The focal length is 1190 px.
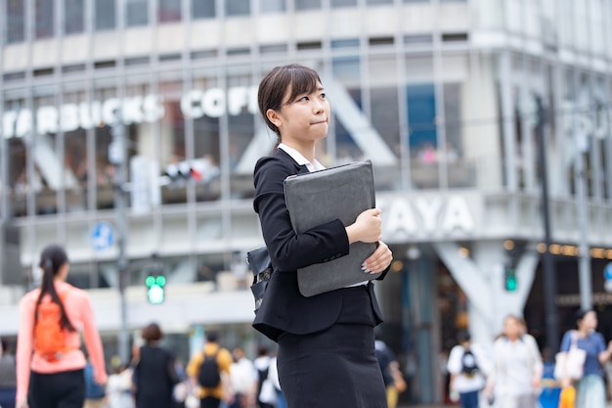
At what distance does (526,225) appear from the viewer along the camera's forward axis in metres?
36.2

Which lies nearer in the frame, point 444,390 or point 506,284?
point 506,284

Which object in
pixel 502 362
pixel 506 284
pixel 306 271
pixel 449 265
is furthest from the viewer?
pixel 449 265

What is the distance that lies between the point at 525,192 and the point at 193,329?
10870 millimetres

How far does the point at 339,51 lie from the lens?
36219 mm

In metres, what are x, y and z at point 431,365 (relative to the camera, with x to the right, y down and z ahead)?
(4.10, 5.26, 38.75)

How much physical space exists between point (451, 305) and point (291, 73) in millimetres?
35670

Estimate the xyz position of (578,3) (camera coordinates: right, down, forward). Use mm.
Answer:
(8957, -6593, 39062)

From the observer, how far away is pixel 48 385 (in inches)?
284

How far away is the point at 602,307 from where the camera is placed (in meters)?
43.4

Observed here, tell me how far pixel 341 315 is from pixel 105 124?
33.9m

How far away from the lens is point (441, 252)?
117ft

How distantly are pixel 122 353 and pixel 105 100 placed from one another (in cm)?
961

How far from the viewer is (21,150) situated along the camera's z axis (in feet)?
124

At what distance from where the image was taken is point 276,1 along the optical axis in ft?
120

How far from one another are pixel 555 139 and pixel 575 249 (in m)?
4.16

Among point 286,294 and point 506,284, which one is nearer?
point 286,294

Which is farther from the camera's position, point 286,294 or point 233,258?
point 233,258

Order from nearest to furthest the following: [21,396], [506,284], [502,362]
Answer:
[21,396] < [502,362] < [506,284]

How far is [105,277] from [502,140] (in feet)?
42.9

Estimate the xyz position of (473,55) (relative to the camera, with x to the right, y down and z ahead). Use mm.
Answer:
(5092, -4513, 36062)

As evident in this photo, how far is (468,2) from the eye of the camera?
36.1m

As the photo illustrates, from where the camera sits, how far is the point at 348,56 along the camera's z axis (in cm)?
3619
